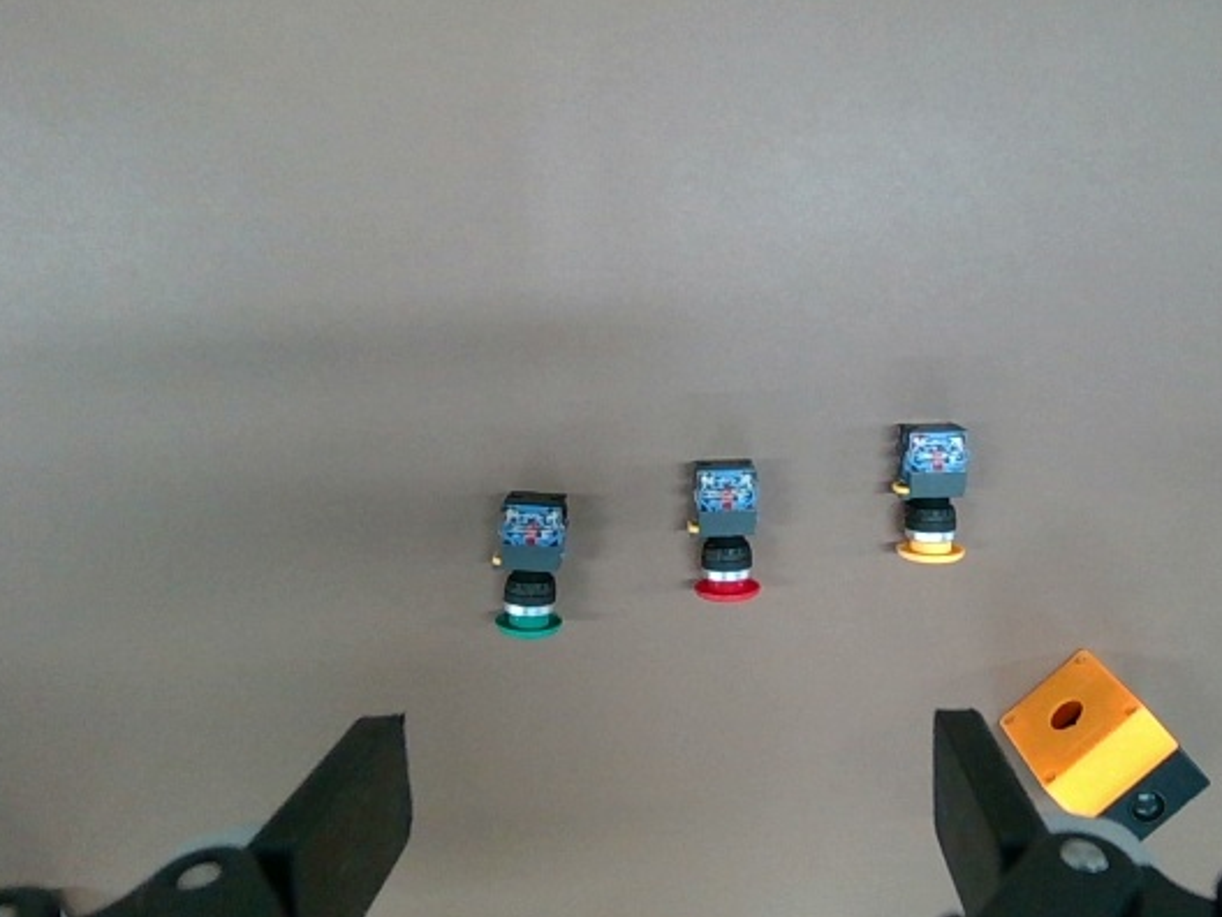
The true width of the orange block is 7 cm.
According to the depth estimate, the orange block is 50 cm from the camera.
